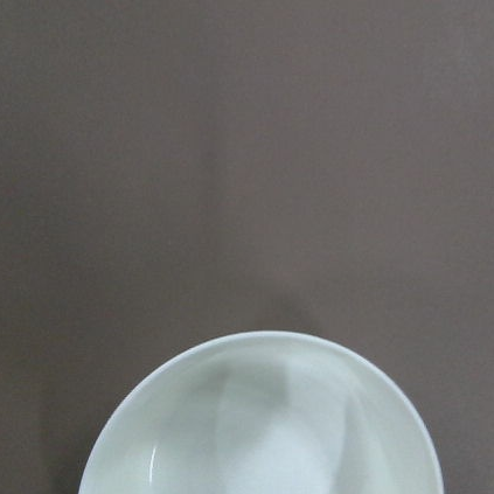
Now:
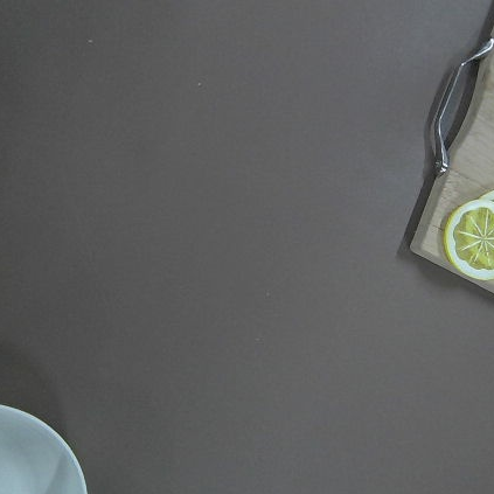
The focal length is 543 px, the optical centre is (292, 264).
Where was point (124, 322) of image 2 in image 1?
[353, 212]
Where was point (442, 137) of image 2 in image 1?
out of view
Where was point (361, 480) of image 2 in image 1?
out of view
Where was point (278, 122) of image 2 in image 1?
out of view
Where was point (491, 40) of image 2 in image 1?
out of view
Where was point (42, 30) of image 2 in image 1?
out of view
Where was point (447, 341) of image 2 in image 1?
out of view
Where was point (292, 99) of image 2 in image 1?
out of view
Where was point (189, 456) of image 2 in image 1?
out of view
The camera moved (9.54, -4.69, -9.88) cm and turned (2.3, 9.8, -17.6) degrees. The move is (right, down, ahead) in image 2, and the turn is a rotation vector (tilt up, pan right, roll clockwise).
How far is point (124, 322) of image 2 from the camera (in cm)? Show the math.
In image 1: (353, 212)
Lens distortion: small
Corrected for the turn = (353, 212) rotated by (-2.3, -9.8, 17.6) degrees = (271, 240)
Disparity in x = 271 - 124 = 147 px
Pixels from centre = 271 - 292 = -21 px
Depth = (focal length * move right - pixels from centre * move ahead) / disparity = (543 * 9.54 - (-21) * (-9.88)) / 147 = (5180.22 - 207.48) / 147 = 4972.74 / 147 = 33.8 cm
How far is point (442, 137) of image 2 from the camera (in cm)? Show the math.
In image 1: out of view, so can't triangulate
Depth by eye ~ 40.8 cm
